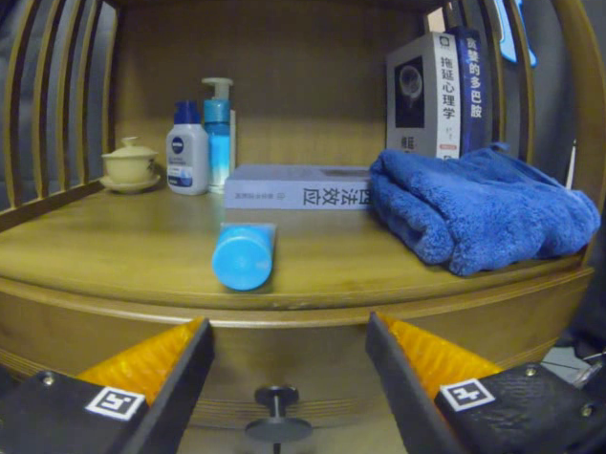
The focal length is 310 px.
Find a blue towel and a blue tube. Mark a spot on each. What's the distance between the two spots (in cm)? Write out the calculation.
Blue towel: pixel (482, 211), depth ≈ 16.8 cm
Blue tube: pixel (245, 255), depth ≈ 15.8 cm
Offset across the image ≈ 14.4 cm
Depth offset = 16.8 − 15.8 = 1.0 cm
Total distance = √(offset across the image² + depth offset²) = √(14.4² + 1.0²) = 14.4 cm
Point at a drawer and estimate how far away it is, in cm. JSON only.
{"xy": [281, 374], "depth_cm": 15.0}
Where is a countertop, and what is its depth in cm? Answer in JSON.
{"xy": [128, 254], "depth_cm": 20.4}
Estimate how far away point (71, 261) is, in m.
0.183
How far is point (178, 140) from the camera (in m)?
0.386
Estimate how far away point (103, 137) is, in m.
0.432
